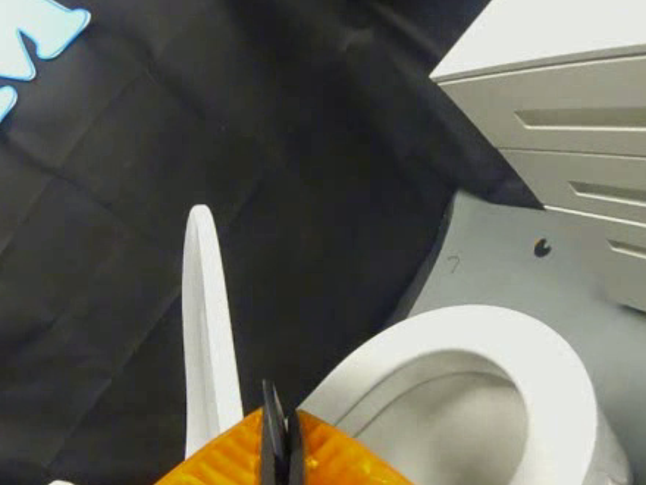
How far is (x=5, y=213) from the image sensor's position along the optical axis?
0.854 metres

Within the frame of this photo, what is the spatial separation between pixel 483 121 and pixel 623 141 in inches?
6.55

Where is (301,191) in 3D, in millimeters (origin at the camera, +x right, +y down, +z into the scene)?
(-49, -136, 1121)

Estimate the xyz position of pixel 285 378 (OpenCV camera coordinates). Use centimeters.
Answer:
(-8.7, 38.1, 113.0)

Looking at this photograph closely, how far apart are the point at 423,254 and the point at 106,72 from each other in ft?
3.170

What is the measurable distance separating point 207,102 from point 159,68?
14.6cm

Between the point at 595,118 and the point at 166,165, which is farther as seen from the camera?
the point at 166,165

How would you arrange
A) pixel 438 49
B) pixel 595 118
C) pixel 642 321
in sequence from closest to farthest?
pixel 595 118
pixel 642 321
pixel 438 49

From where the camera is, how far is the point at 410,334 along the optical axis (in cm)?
49.6

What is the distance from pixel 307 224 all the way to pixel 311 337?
0.316m

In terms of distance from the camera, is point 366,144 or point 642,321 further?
point 366,144

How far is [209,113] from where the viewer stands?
3.360 feet

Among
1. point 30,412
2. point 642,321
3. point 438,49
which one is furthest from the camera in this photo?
point 438,49

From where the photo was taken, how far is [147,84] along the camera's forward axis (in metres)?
0.960

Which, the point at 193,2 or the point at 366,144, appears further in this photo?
the point at 366,144

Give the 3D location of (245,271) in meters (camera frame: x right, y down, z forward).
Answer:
(-0.172, 0.075, 1.070)

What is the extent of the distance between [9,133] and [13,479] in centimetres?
92.5

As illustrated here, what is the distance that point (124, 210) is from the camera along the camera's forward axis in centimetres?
95.6

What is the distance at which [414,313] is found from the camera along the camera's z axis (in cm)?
122.8

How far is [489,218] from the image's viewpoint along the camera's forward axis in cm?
121.2

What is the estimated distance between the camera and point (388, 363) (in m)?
0.497

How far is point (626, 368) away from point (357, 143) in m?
0.856

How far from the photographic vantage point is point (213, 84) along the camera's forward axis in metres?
1.024
